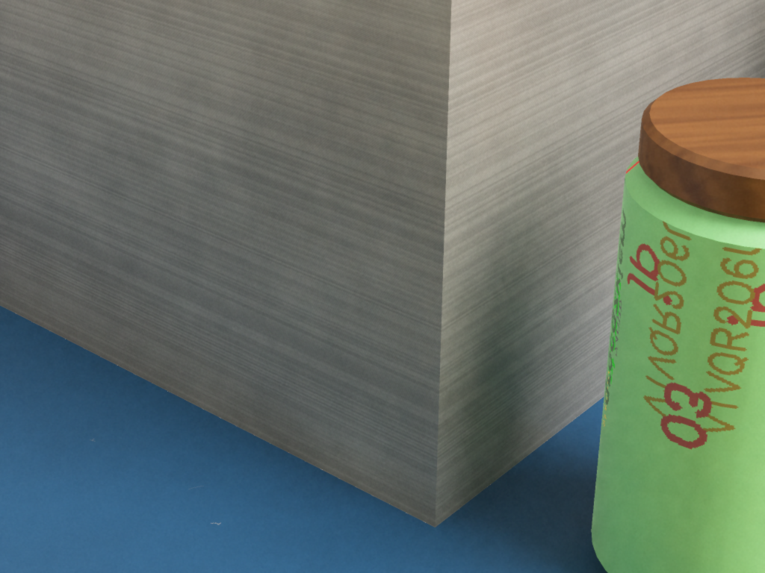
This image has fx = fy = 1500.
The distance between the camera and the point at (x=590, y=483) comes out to 0.518 m.
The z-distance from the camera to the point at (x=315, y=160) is 0.468 m.
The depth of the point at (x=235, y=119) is 0.485 m.
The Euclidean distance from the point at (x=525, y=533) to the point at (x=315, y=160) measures 0.141 m.
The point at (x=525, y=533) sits 0.494 m from the camera.
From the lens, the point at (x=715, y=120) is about 0.410 m away.
